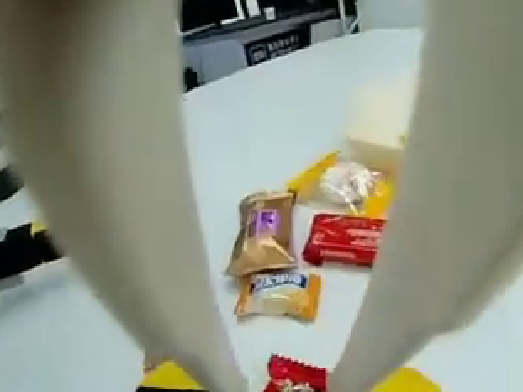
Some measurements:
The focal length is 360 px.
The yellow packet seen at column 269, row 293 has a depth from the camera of 173 mm.
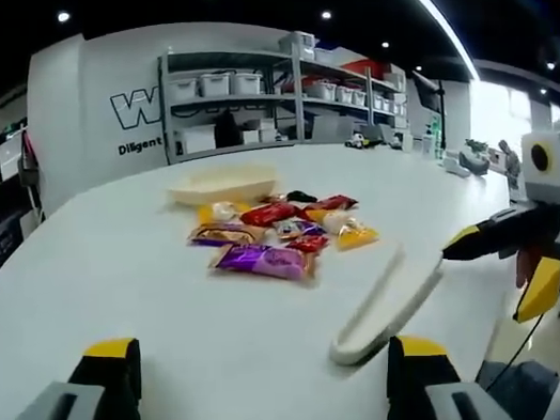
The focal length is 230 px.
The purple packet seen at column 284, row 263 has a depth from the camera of 179 mm.
